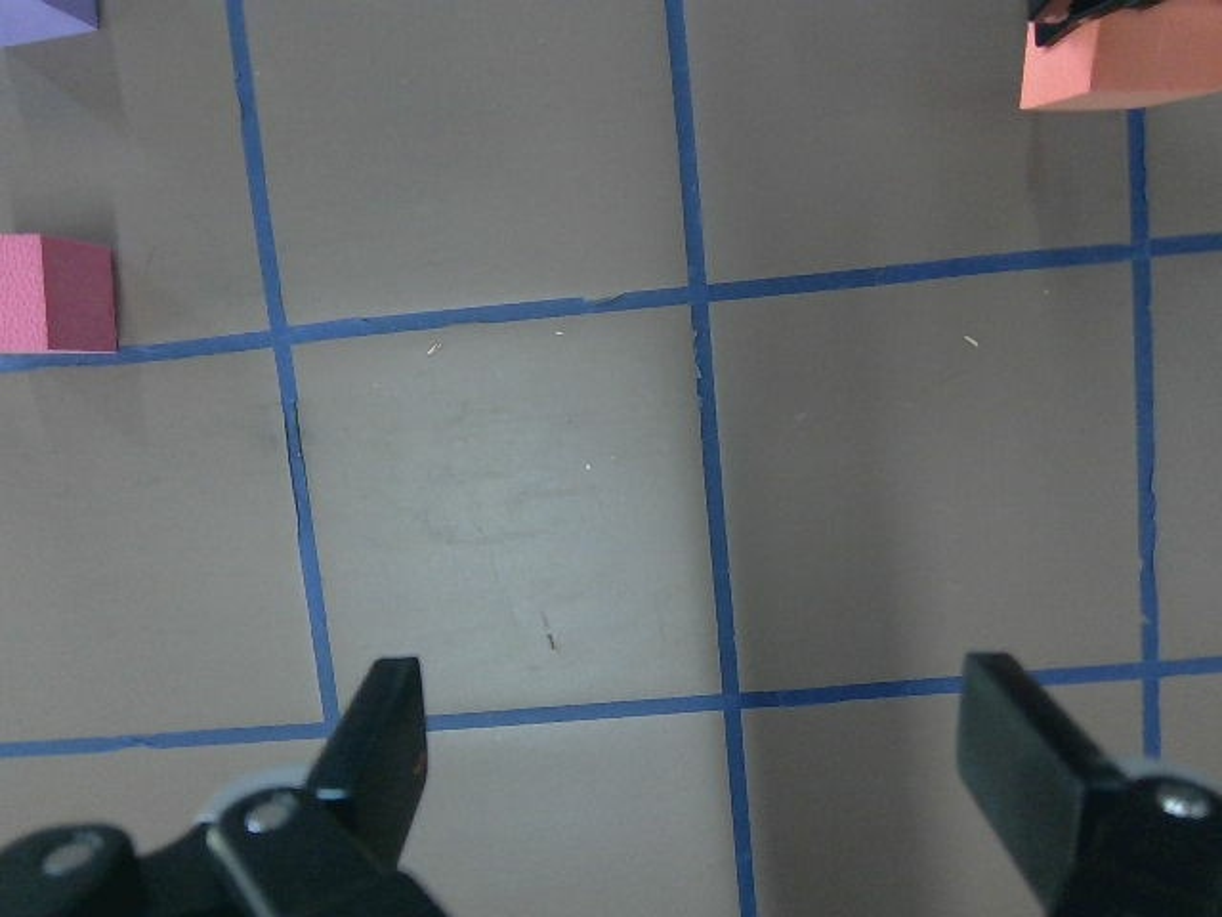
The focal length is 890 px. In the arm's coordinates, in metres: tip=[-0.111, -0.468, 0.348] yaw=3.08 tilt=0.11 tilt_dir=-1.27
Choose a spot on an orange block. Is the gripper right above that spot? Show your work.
Orange block: at (1135, 58)
Spot straight below the gripper: (686, 459)
Error right in the picture ≈ 0.199 m
Error up in the picture ≈ 0.185 m
Picture right, in the arm's axes = (cos(yaw), sin(yaw)) = (cos(3.08), sin(3.08)) = (-0.998, 0.062)
Picture up, in the arm's axes = (-sin(yaw), cos(yaw)) = (-0.062, -0.998)
Move = error right × picture right + error up × picture up = 0.199 × (-0.998, 0.062) + 0.185 × (-0.062, -0.998) = (-0.210, -0.172) m
Target = tip + move = (-0.111, -0.468) + (-0.210, -0.172) = (-0.321, -0.640) m
Distance to move = √((-0.210)² + (-0.172)²) = 0.271 m
Lined up (within 0.02 m)? 0.271 ≥ 0.02, so no
